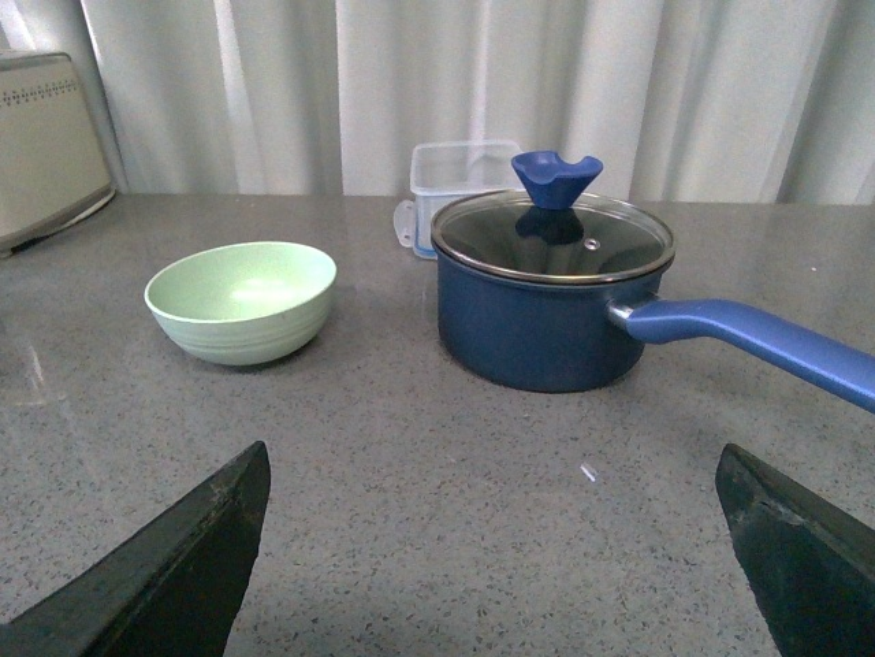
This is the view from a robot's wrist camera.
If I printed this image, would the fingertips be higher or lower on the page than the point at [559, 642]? In the image, the fingertips appear higher than the point at [559, 642].
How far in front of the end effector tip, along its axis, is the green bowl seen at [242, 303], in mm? Something like 325 millimeters.
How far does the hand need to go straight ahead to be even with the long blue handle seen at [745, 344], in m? 0.147 meters along the approach axis.
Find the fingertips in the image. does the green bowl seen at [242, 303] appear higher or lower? The green bowl seen at [242, 303] is higher in the image.
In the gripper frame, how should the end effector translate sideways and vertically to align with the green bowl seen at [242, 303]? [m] You'd move 0.170 meters left and 0.132 meters down.
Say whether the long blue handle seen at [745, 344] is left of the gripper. Nope.
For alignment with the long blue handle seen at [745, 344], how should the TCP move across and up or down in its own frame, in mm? Move 139 millimeters right and 64 millimeters down.
